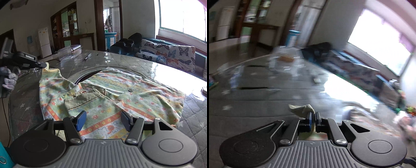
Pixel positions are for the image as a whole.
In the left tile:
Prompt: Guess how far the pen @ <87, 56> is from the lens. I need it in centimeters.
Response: approx. 58.2 centimeters

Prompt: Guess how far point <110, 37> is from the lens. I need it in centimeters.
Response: approx. 318.8 centimeters

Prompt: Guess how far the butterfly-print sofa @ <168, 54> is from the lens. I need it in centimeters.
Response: approx. 137.5 centimeters

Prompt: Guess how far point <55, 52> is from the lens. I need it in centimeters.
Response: approx. 389.5 centimeters

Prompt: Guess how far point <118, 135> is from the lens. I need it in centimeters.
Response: approx. 16.2 centimeters

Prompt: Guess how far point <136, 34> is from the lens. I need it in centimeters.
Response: approx. 164.7 centimeters

